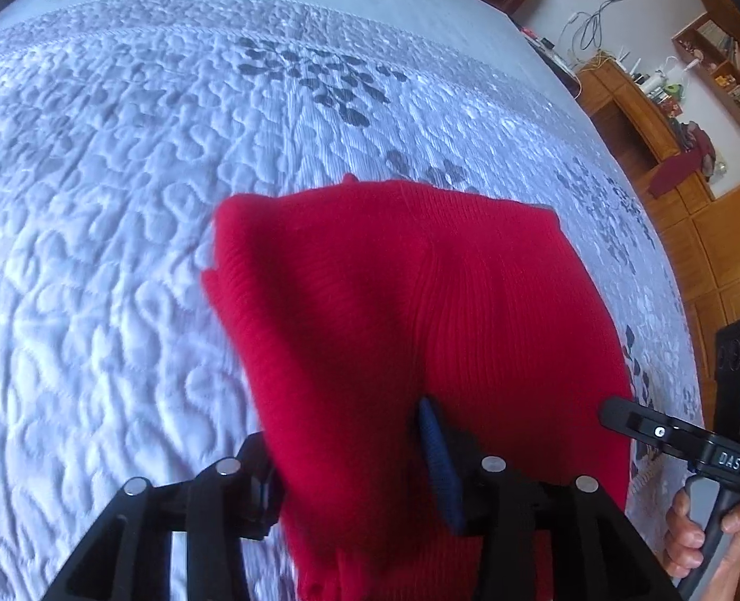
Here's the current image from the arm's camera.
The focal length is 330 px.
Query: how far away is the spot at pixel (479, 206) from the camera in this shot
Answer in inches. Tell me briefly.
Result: The camera is separated from the spot at pixel (479, 206) by 8.1in.
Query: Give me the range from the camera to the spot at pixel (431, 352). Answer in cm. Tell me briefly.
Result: The spot at pixel (431, 352) is at a depth of 13.3cm.
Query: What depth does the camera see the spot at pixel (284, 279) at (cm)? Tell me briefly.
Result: The z-distance from the camera to the spot at pixel (284, 279) is 12.3cm.
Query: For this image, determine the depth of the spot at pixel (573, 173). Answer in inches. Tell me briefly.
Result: The z-distance from the camera to the spot at pixel (573, 173) is 14.6in.
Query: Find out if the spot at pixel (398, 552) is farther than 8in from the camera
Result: no
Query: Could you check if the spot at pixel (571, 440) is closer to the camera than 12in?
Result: yes
